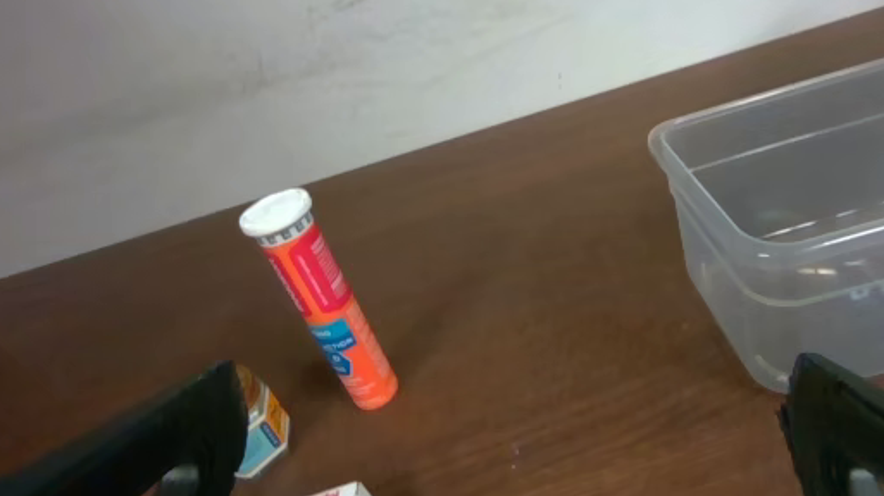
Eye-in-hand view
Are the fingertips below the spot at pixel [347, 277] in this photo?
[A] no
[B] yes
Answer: [B] yes
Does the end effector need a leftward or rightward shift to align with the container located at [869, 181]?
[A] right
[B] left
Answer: [A] right
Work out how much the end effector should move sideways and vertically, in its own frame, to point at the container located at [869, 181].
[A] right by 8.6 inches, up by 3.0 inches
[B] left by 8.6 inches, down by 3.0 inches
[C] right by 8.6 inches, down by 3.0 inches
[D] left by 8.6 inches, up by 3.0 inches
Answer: [C] right by 8.6 inches, down by 3.0 inches
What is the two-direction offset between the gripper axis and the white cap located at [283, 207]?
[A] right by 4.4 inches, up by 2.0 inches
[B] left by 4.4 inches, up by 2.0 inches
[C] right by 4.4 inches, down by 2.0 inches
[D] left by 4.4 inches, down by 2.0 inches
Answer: [D] left by 4.4 inches, down by 2.0 inches
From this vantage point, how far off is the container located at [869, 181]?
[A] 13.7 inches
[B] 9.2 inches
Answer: [A] 13.7 inches
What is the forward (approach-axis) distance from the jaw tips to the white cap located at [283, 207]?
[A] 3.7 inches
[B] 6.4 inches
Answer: [B] 6.4 inches
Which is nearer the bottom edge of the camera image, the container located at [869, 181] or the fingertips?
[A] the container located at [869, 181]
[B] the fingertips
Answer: [B] the fingertips
